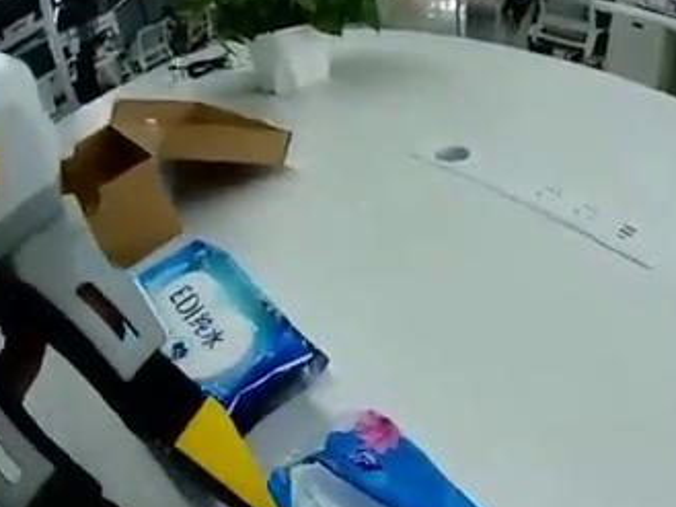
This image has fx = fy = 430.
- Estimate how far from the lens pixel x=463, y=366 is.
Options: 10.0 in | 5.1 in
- 10.0 in
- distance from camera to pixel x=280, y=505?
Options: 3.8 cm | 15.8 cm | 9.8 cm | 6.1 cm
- 15.8 cm
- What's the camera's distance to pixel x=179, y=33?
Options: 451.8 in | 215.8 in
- 215.8 in
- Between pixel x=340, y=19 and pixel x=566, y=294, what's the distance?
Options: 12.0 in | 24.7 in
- 24.7 in
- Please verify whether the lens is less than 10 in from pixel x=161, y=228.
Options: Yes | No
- No
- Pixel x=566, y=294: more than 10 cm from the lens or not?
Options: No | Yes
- Yes
